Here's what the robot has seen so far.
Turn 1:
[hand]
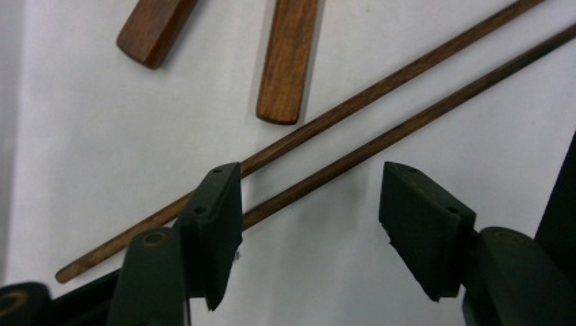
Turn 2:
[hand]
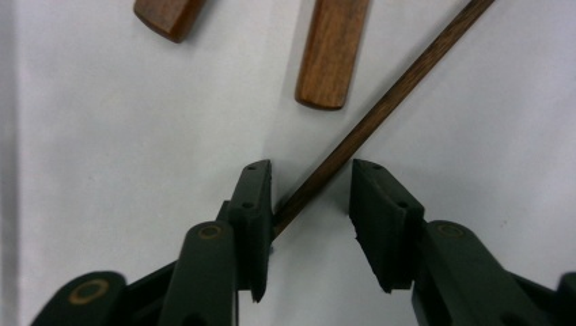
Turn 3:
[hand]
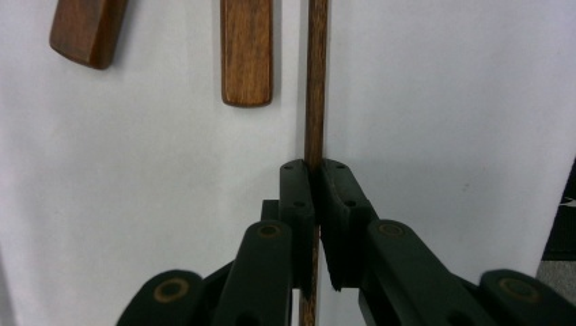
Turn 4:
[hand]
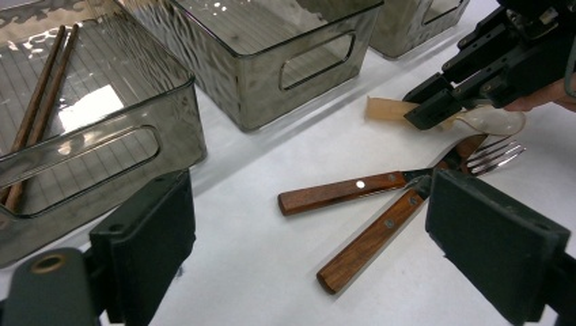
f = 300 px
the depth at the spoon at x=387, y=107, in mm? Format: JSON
{"estimate_mm": 269}
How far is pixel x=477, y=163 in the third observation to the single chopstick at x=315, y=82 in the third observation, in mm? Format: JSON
{"estimate_mm": 66}
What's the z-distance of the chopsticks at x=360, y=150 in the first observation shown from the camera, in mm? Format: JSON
{"estimate_mm": 119}
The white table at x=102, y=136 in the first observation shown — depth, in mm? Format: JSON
{"estimate_mm": 123}
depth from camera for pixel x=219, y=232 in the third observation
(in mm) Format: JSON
{"estimate_mm": 117}
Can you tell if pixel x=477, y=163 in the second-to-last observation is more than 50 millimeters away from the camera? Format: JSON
{"estimate": true}
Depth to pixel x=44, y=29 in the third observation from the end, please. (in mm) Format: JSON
{"estimate_mm": 100}
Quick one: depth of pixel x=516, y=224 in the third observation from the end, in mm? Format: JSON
{"estimate_mm": 111}
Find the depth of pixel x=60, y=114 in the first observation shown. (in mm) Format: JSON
{"estimate_mm": 122}
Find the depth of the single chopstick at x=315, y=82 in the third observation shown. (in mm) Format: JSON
{"estimate_mm": 101}
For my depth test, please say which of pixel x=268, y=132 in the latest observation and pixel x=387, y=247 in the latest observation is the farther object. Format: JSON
{"estimate": "pixel x=268, y=132 in the latest observation"}
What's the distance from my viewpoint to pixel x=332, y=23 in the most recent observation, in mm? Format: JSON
{"estimate_mm": 226}
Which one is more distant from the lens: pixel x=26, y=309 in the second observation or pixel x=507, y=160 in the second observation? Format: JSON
{"estimate": "pixel x=26, y=309 in the second observation"}
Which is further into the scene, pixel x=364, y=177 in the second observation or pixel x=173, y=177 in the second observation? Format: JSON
{"estimate": "pixel x=173, y=177 in the second observation"}
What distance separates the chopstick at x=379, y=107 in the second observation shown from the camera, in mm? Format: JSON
{"estimate_mm": 101}
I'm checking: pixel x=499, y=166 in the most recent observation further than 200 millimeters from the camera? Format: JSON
{"estimate": true}
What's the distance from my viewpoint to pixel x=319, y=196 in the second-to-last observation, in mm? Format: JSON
{"estimate_mm": 90}
